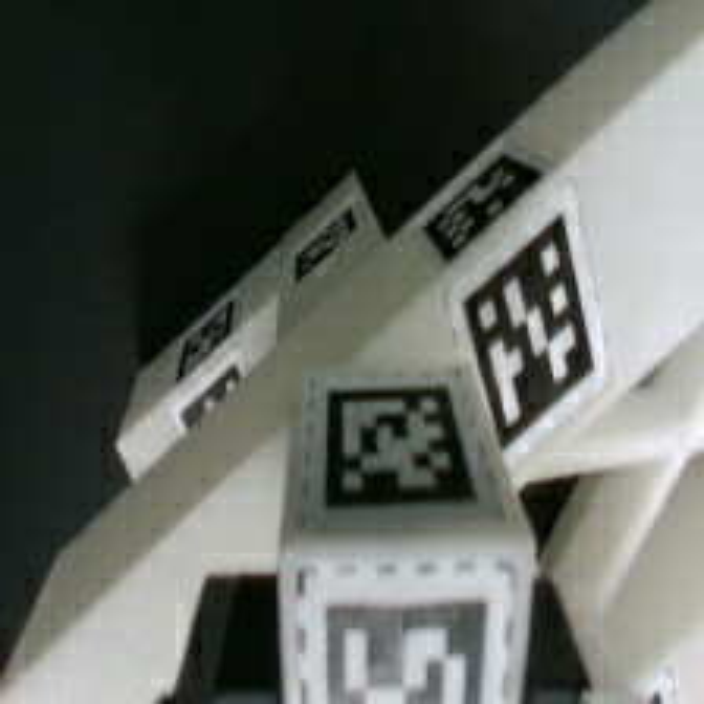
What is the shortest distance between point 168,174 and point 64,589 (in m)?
0.10

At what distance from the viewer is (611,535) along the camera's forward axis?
0.403 ft

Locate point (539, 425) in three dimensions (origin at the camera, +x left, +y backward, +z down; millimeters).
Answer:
(-36, -98, 9)

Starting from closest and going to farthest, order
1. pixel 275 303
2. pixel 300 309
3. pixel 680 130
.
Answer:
pixel 680 130 → pixel 300 309 → pixel 275 303

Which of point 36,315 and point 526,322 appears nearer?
point 526,322

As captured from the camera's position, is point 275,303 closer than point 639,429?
No

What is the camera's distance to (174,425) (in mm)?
158

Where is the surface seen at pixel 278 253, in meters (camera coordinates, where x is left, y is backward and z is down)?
(0.028, -0.179, -0.019)

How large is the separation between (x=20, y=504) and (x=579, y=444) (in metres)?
0.20

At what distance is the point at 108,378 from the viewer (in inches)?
7.39

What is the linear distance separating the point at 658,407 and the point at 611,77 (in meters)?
0.04

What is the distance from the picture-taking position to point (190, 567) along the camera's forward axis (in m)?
0.09

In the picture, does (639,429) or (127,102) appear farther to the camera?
(127,102)

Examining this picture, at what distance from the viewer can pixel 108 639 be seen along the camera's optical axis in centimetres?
10.0

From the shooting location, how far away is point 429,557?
0.06 meters

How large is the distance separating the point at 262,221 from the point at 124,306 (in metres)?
0.05

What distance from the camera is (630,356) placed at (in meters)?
0.10

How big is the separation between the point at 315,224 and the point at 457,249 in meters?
0.08

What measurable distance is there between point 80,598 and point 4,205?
11.2 cm

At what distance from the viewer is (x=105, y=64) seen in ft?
0.55

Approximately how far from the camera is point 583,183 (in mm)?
91

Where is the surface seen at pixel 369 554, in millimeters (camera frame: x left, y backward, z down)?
(-1, -60, 14)

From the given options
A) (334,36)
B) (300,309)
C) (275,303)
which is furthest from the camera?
(334,36)
